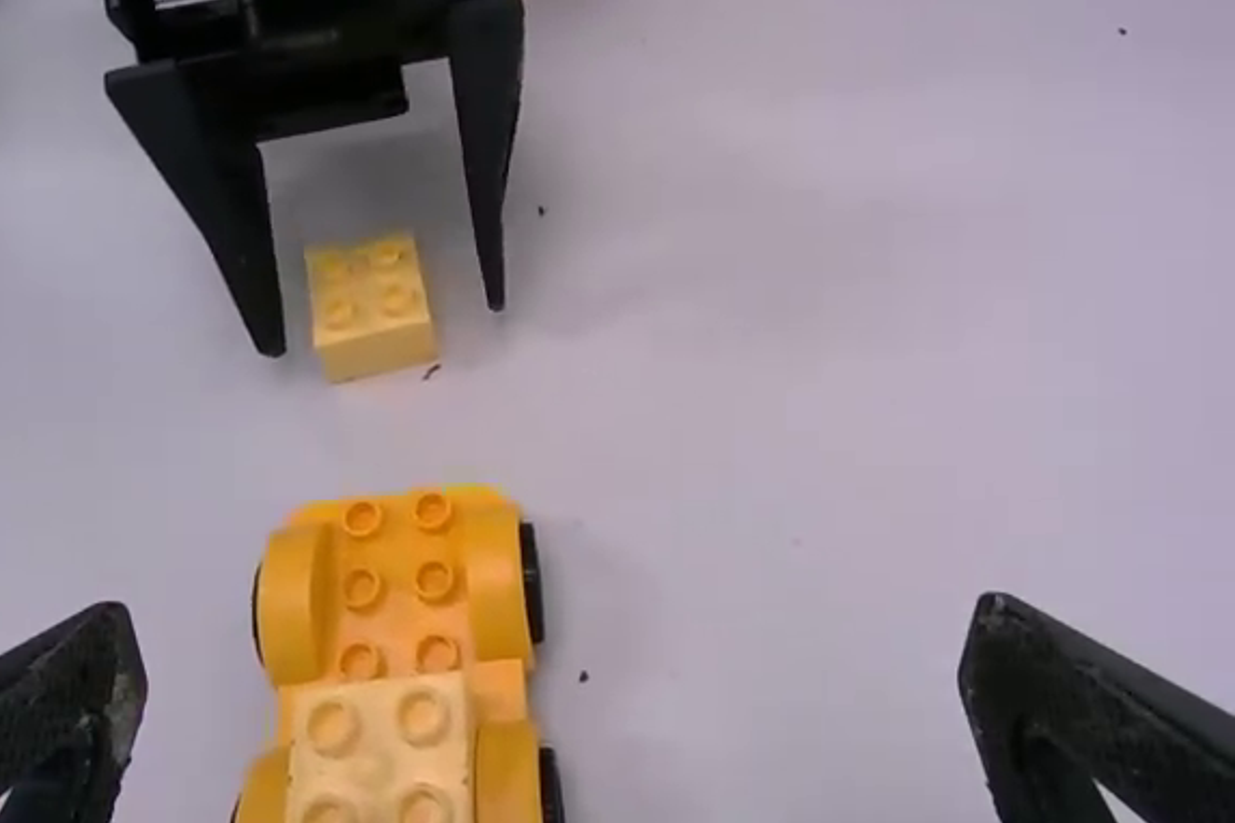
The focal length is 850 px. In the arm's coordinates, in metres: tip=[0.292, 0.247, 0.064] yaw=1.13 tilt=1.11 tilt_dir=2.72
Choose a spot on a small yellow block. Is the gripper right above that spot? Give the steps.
Small yellow block: pixel (369, 311)
Spot straight below the gripper: (577, 801)
Gap right in the picture ~ -0.053 m
Gap up in the picture ~ 0.115 m
Picture right, in the arm's axes = (cos(yaw), sin(yaw)) = (cos(1.13), sin(1.13)) = (0.427, 0.904)
Picture up, in the arm's axes = (-sin(yaw), cos(yaw)) = (-0.904, 0.427)
Move = gap right * picture right + gap up * picture up = -0.053 * (0.427, 0.904) + 0.115 * (-0.904, 0.427) = (-0.127, 0.001) m
New position = tip + move = (0.292, 0.247) + (-0.127, 0.001) = (0.165, 0.248) m
Length of the move = sqrt((-0.127)**2 + 0.001**2) = 0.127 m
Lined up (within 0.02 m)? 0.127 >= 0.02, so no
